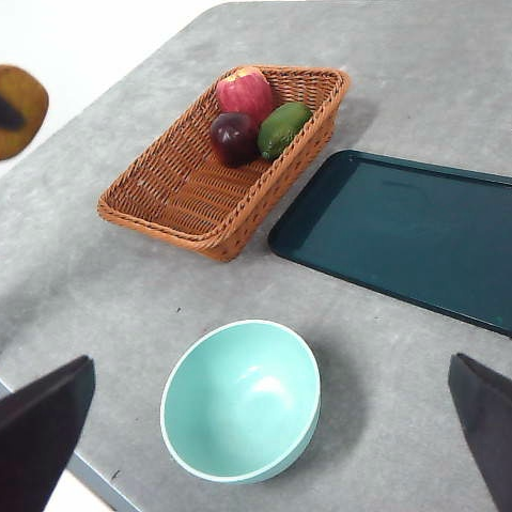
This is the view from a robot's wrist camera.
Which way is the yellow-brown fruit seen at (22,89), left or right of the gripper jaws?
left

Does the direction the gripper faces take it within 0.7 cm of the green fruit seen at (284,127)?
nope

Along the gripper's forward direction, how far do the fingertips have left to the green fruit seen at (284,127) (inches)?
17.5

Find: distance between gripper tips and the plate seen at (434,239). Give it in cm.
35.5

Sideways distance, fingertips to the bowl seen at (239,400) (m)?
left: 0.026

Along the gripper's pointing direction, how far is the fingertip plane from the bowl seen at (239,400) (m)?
0.215

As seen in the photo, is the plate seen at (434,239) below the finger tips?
nope

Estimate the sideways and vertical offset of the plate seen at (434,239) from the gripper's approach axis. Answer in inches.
right: 5.9; down: 3.0

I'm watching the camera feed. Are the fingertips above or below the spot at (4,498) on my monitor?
above

